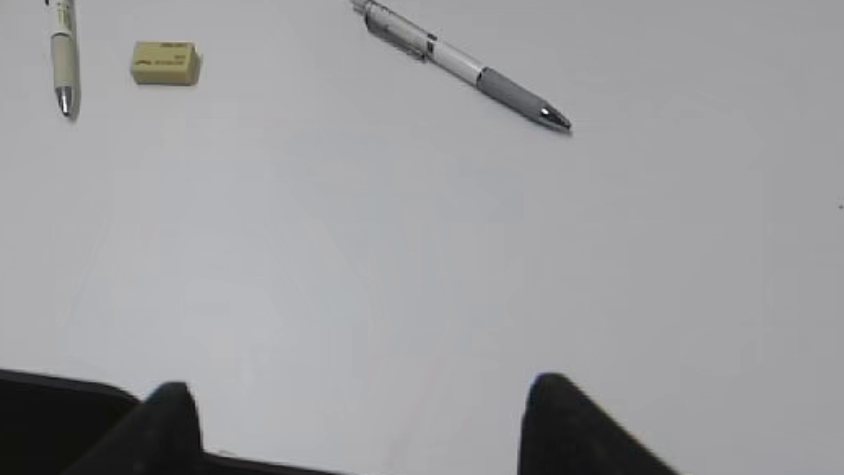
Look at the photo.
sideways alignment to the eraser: 102 mm to the left.
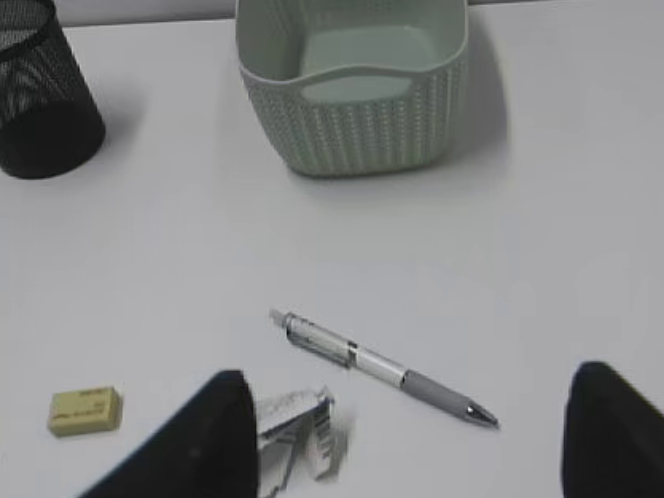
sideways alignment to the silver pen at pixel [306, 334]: 55 mm to the left.
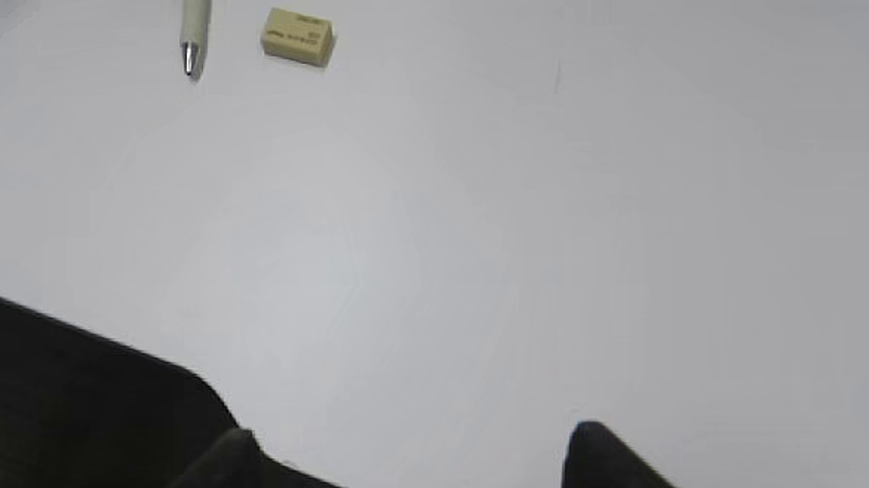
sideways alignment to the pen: 108 mm to the left.
